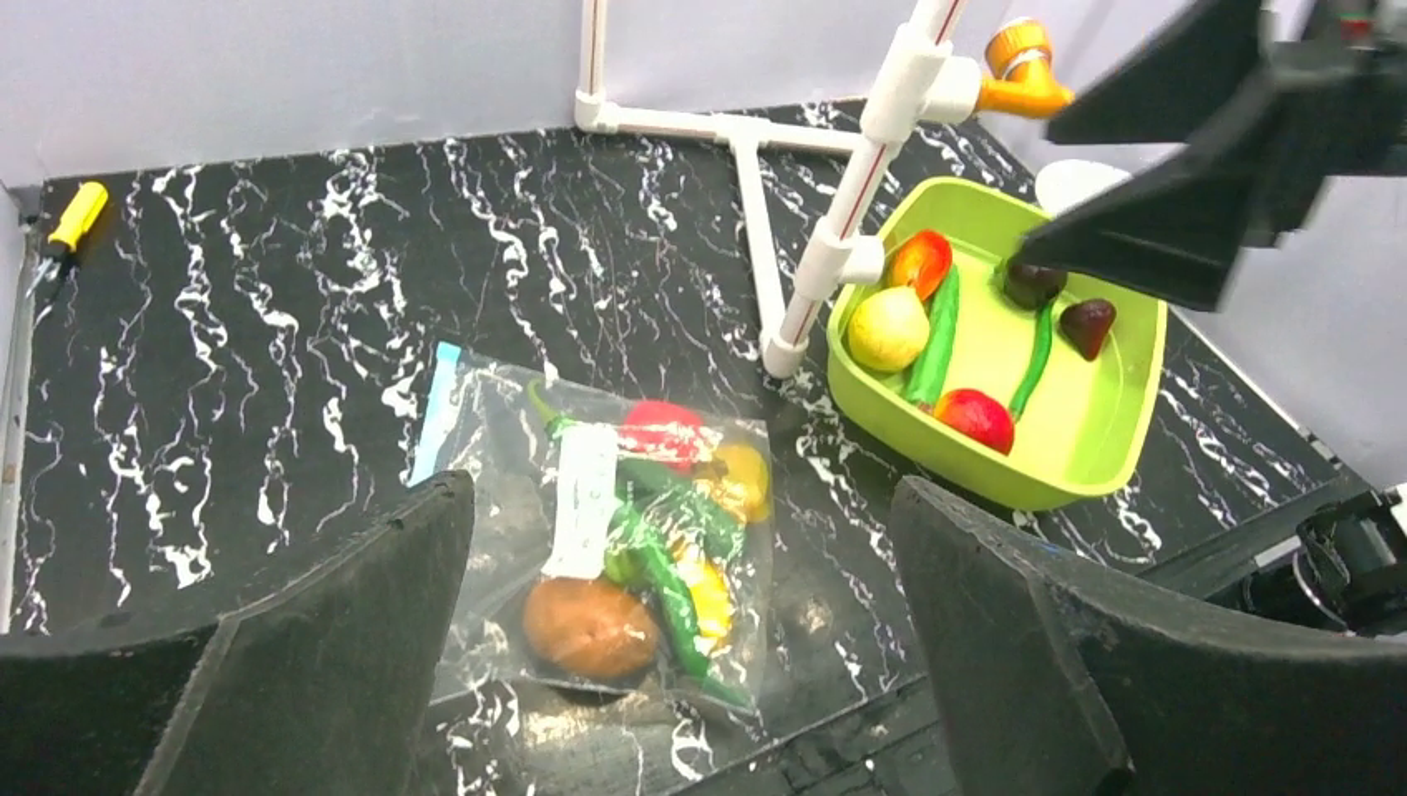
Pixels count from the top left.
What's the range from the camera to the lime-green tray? I'd say 68.9 cm.
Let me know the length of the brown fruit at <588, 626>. It's about 8.9 cm long.
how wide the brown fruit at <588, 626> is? Probably around 5.8 cm.
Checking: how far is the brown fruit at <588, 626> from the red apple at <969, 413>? They're about 35.5 cm apart.
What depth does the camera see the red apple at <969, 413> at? I'd say 59.5 cm.
